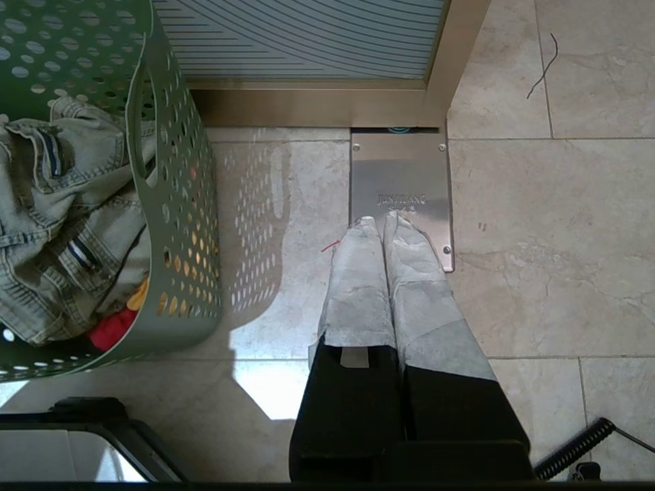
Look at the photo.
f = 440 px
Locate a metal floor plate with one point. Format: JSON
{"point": [401, 171]}

